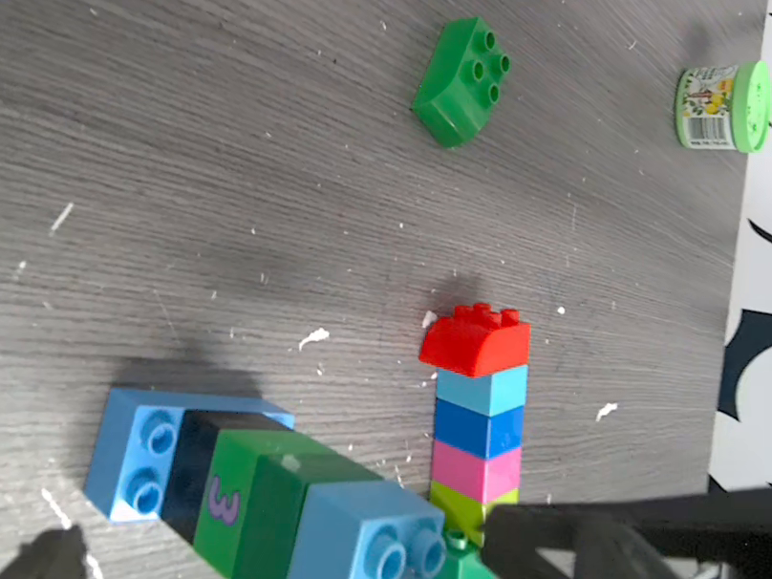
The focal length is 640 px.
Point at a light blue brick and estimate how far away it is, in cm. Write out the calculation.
Position in the image: (493, 395)
Edge pixels: (436, 395), (526, 389)
Apparent span = √((526 − 436)² + (395 − 389)²) = 90 px
Actual span ≈ 4.3 cm
Depth = focal length × actual span / apparent span = 640 × 4.3 / 90 = 30.6 cm
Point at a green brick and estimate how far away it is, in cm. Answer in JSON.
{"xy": [289, 474], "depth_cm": 15.9}
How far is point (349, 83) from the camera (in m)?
0.27
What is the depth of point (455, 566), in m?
0.29
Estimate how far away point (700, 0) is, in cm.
55.7
